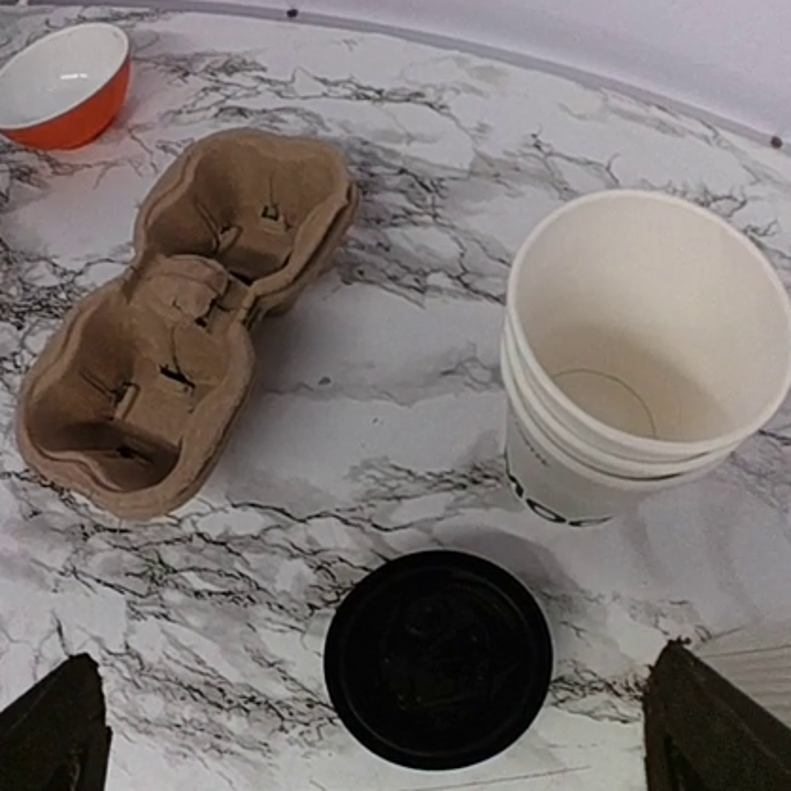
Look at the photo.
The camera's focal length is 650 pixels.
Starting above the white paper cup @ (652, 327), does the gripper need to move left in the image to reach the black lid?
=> Yes.
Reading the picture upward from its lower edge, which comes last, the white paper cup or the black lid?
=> The white paper cup.
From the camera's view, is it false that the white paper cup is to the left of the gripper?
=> Yes.
